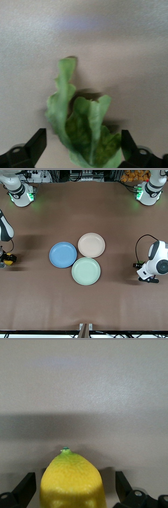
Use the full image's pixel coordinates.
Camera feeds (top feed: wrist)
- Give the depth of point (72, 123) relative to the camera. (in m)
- approximately 0.13 m
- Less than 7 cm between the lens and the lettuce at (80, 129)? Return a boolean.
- false
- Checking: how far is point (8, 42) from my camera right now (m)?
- approximately 0.13 m
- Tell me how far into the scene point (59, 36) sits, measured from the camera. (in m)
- approximately 0.12 m
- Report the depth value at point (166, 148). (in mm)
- approximately 159 mm
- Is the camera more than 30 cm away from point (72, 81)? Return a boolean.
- false
